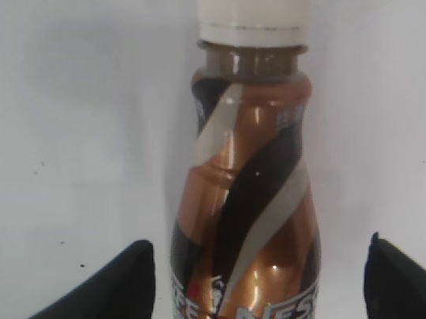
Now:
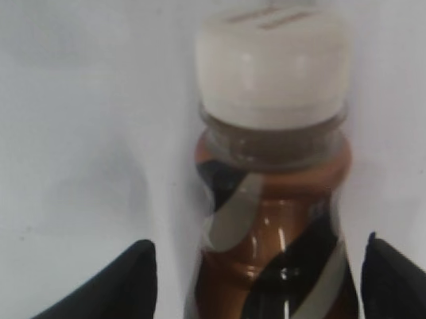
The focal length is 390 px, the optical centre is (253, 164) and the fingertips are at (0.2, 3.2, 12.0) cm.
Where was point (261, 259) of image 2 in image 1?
[238, 163]
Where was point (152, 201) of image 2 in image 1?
[150, 147]
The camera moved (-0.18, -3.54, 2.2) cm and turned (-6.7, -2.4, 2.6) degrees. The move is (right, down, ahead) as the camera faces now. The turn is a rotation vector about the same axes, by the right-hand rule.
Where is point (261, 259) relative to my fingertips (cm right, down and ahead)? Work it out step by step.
In image 1: (238, 163)
Lens distortion: small
With the camera's turn undone = (238, 163) rotated by (6.7, 2.4, -2.6) degrees = (253, 118)
Parallax in y = 118 - 259 = -141 px
Pixels from centre = 118 - 164 = -46 px
Depth = (focal length * move down - pixels from centre * move ahead) / parallax = (390 * (-3.54) - (-46) * 2.2) / (-141) = (-1380.6 - (-101.2)) / (-141) = -1279.4 / (-141) = 9.1 cm
Right of the camera = (x - centre x) * depth / focal length = (261 - 253) * 9.1 / 390 = 0.2 cm
Down from the camera = (y - centre y) * depth / focal length = (259 - 164) * 9.1 / 390 = 2.2 cm
Offset = (right, down, depth) - fingertips = (0.2, 2.2, 9.1) - (0.2, 3.2, 12.0) = (0.0, -1.0, -2.9) cm
Would the fingertips close on that exact spot? no
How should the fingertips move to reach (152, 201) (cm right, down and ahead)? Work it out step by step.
In image 1: (150, 147)
Lens distortion: small
With the camera's turn undone = (150, 147) rotated by (6.7, 2.4, -2.6) degrees = (165, 106)
Parallax in y = 106 - 201 = -95 px
Pixels from centre = 106 - 164 = -58 px
Depth = (focal length * move down - pixels from centre * move ahead) / parallax = (390 * (-3.54) - (-58) * 2.2) / (-95) = (-1380.6 - (-127.6)) / (-95) = -1253 / (-95) = 13.2 cm
Right of the camera = (x - centre x) * depth / focal length = (152 - 253) * 13.2 / 390 = -3.4 cm
Down from the camera = (y - centre y) * depth / focal length = (201 - 164) * 13.2 / 390 = 1.3 cm
Offset = (right, down, depth) - fingertips = (-3.4, 1.3, 13.2) - (0.2, 3.2, 12.0) = (-3.6, -1.9, 1.2) cm
Would the fingertips close on that exact spot? no
